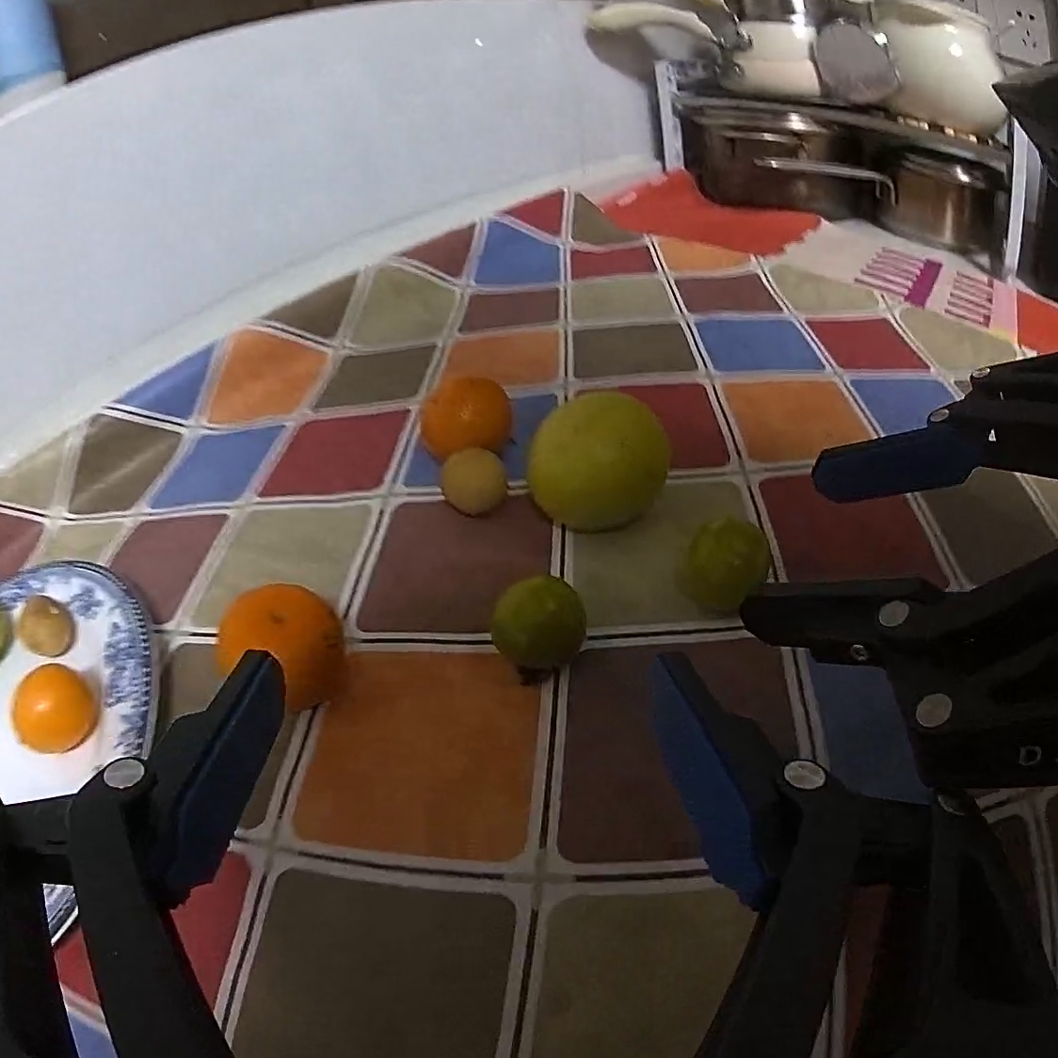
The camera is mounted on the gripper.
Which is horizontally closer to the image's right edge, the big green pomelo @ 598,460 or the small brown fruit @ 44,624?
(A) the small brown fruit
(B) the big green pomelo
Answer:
B
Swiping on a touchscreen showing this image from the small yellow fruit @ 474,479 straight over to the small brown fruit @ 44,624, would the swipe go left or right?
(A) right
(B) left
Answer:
B
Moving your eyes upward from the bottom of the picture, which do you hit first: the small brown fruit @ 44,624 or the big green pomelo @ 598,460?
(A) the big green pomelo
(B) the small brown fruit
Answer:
B
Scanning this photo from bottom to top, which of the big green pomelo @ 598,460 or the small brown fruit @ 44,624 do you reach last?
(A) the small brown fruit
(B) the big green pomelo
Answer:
B
